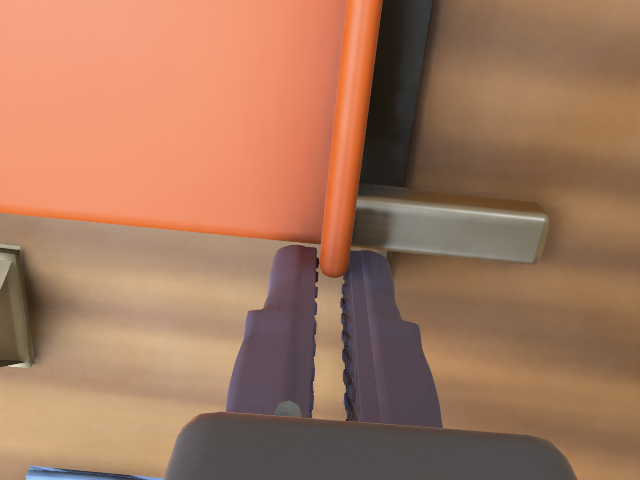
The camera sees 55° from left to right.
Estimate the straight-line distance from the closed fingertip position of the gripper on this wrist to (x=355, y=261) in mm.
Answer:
13

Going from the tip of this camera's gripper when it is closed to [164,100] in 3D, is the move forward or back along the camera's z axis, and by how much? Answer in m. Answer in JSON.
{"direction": "back", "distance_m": 0.023}

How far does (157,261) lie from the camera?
203 millimetres

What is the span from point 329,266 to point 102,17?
0.08 meters

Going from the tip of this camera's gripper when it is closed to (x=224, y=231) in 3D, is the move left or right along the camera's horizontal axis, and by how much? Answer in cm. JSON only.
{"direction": "left", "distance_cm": 2.8}

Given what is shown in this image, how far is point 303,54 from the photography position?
14.0 cm

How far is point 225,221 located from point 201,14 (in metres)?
0.05

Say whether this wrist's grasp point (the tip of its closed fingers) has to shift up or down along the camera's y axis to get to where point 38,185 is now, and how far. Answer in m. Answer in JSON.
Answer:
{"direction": "up", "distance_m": 0.024}

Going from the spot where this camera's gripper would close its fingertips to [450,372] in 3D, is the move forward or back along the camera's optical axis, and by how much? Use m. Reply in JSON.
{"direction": "forward", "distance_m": 0.031}

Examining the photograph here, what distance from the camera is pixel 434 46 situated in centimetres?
15.6

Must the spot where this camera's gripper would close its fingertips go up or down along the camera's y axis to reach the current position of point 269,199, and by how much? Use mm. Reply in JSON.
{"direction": "up", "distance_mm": 20}

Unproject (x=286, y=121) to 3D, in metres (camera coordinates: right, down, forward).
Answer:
(-0.008, -0.028, 0.147)

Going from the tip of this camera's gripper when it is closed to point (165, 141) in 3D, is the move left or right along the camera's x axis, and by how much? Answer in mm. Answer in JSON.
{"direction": "left", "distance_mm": 40}

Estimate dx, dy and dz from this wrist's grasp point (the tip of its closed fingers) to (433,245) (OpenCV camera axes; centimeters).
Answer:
(2.9, -0.8, 0.0)

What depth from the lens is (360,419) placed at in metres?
0.10

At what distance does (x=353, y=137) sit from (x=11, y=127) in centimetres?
8.5

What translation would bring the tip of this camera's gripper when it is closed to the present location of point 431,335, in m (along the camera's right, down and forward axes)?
(0.032, 0.020, 0.025)

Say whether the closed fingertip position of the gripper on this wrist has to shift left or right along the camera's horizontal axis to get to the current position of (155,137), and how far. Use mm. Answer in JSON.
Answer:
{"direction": "left", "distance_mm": 43}

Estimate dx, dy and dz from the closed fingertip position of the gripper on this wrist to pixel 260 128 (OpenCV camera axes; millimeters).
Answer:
(-17, -37, -20)

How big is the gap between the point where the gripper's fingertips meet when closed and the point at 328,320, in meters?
0.05
